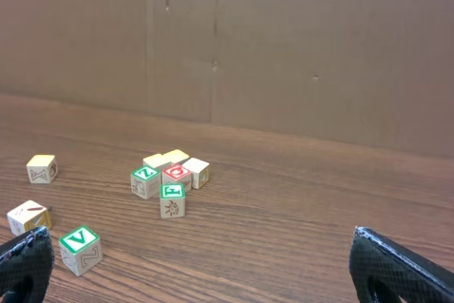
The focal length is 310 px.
> The gripper tips — how far from the cream wooden hammer cube at x=43, y=169, in mm?
404 mm
> Work out how far the gripper fingertips are from the green-edged block at x=81, y=236. I need it in mm.
257 mm
